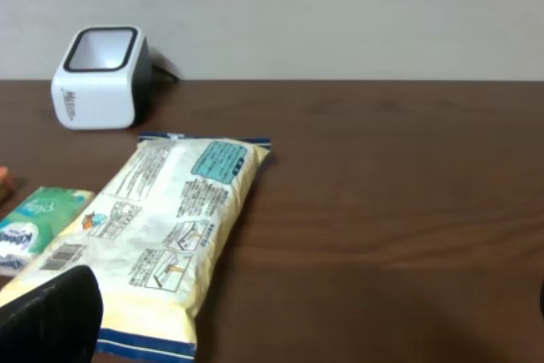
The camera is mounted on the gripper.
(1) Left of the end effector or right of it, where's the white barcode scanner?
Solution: left
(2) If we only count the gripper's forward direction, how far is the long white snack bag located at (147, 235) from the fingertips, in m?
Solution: 0.167 meters
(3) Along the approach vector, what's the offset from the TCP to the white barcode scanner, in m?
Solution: 0.380 meters
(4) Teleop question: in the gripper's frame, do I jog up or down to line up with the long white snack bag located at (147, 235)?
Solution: down
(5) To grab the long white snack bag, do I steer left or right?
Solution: left
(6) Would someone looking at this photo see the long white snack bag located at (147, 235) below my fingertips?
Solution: no
